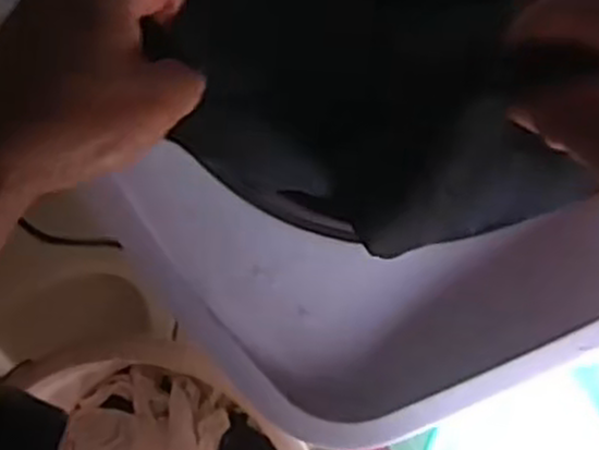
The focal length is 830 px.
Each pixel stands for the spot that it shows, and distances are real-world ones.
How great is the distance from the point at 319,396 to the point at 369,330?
4.0 cm

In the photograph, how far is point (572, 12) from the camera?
11.10 inches

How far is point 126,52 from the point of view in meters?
0.287

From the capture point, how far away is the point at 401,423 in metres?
0.377

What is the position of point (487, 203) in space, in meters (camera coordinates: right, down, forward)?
(0.078, -0.008, 0.365)

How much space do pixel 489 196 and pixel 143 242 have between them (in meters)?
0.157

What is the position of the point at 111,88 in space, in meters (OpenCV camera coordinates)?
(-0.063, -0.045, 0.280)

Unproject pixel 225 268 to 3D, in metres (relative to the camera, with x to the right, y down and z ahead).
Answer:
(-0.035, 0.021, 0.395)

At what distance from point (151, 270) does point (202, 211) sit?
0.037m

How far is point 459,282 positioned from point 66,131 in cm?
21.0

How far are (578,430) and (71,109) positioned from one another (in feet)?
3.952

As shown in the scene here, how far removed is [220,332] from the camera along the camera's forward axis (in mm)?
387

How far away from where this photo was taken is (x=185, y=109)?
1.056 feet

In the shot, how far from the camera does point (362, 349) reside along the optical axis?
40.2 cm

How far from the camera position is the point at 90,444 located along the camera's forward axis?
3.159 ft

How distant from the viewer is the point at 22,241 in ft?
3.888

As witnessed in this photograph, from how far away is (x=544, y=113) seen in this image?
29.8 centimetres
